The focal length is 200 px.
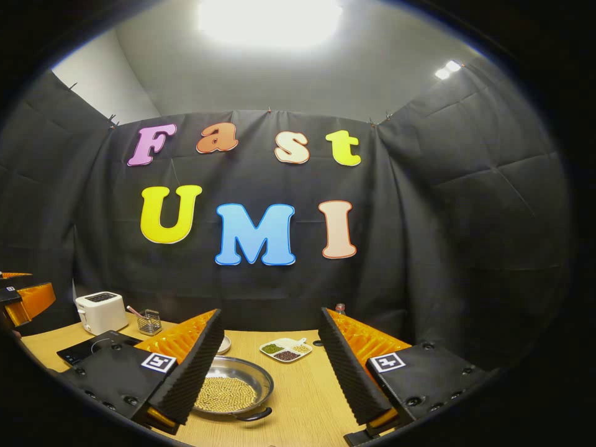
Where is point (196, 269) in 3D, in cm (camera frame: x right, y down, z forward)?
(-45.1, 23.4, 79.0)

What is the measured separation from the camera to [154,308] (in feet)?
2.29

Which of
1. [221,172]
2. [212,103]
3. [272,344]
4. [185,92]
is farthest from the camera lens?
[212,103]

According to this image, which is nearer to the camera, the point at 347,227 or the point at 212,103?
the point at 347,227

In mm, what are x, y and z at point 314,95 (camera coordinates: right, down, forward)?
(280, -1889, 2110)

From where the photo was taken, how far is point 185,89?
1644 millimetres

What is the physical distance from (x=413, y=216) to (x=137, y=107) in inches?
120.81

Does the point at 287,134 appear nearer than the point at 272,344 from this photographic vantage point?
No

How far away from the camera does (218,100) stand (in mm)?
2006

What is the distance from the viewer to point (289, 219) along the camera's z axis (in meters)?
0.92

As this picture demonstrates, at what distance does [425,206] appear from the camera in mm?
810

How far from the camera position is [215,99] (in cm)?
197.3

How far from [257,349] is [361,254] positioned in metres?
0.68

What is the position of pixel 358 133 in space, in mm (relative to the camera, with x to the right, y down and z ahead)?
(415, -664, 1152)

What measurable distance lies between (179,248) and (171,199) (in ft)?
0.92

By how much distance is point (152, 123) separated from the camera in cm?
87.9

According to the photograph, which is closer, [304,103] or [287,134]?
[287,134]

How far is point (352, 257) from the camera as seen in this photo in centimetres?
93.3

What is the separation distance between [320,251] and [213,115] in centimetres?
110.9

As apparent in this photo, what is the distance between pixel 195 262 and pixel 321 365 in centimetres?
70.5

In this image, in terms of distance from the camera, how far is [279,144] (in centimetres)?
103.0

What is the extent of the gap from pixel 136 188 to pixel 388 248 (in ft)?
4.41

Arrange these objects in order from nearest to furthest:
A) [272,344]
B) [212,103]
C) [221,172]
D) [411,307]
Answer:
[272,344]
[411,307]
[221,172]
[212,103]
